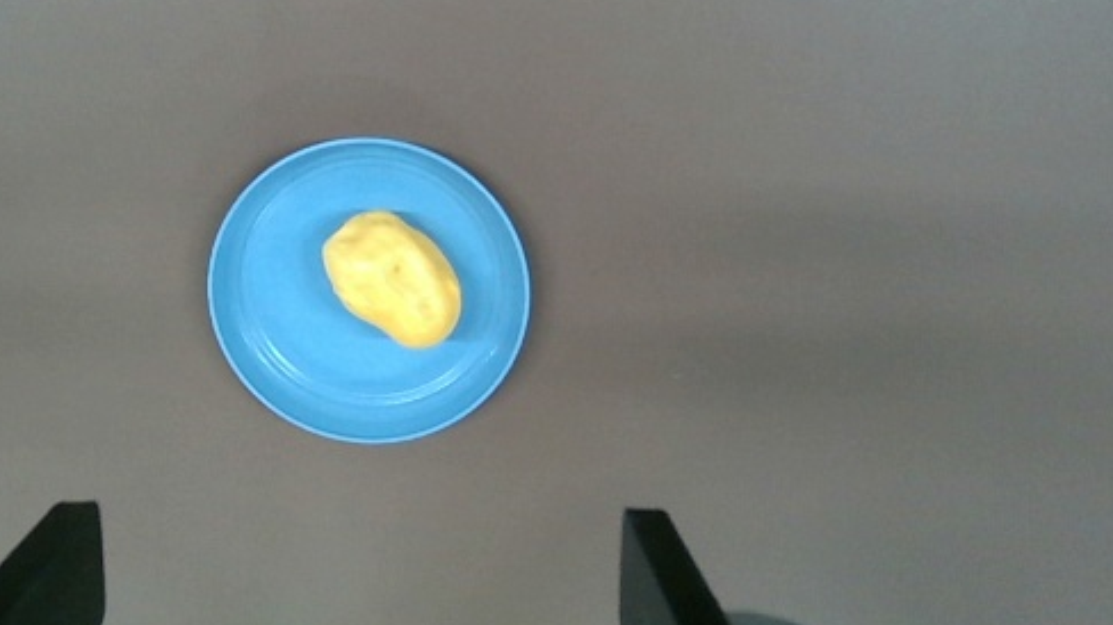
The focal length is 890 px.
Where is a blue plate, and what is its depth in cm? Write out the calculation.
Pixel: (313, 361)
Opposite edges: (208, 291), (527, 291)
Size in the image = 527 - 208 = 319 px
Physical size ~ 19.8 cm
Distance from the camera = focal length * physical size / size in the image = 890 * 19.8 / 319 = 55.2 cm
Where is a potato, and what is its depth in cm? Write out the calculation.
Pixel: (388, 272)
Opposite edges: (332, 236), (457, 319)
Size in the image = sqrt((457 - 332)**2 + (319 - 236)**2) = 150 px
Physical size ~ 8.8 cm
Distance from the camera = focal length * physical size / size in the image = 890 * 8.8 / 150 = 52.2 cm
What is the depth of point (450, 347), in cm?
56.4
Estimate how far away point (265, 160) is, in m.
0.55
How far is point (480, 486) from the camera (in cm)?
59.6
